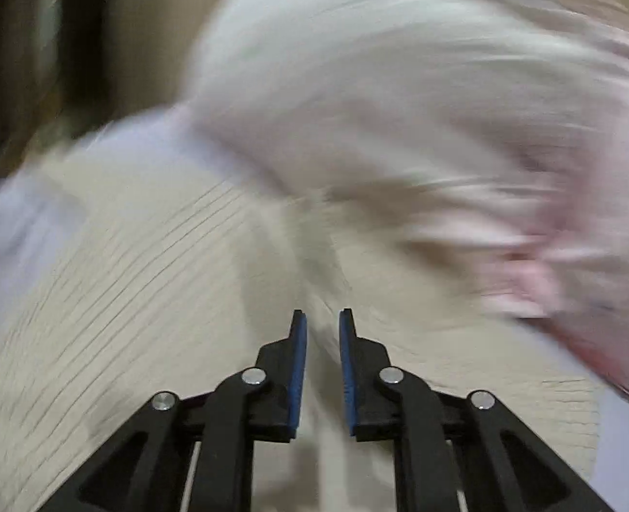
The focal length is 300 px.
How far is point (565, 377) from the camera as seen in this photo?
0.645 feet

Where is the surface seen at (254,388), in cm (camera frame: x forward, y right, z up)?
(7.3, -1.6, -3.5)

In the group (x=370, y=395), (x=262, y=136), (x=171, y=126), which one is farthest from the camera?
(x=171, y=126)

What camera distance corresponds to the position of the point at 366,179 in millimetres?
265

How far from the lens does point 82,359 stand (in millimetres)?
161

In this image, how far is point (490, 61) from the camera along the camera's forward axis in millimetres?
177

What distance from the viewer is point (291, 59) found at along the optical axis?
9.89 inches

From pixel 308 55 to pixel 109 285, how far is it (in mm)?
278

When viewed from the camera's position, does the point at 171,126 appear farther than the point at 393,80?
Yes

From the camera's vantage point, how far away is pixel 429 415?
0.199ft

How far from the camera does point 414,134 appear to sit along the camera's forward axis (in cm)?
23.1

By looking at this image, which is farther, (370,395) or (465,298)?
(465,298)

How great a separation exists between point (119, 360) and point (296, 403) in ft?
0.557

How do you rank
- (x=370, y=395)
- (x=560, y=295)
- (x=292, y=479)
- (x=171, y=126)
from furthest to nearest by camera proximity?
(x=171, y=126) > (x=560, y=295) > (x=292, y=479) > (x=370, y=395)

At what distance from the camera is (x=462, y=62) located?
0.613 feet

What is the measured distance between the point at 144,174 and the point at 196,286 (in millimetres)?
204

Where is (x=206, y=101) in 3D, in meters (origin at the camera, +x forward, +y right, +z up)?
(0.340, -0.145, 0.203)

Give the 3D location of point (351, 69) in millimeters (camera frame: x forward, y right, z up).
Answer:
(228, 32, 167)

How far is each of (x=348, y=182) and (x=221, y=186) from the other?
0.150 m

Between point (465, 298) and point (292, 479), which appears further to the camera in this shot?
point (465, 298)

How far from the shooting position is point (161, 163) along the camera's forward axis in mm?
351

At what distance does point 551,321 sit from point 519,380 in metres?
0.085

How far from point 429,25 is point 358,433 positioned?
0.938 ft
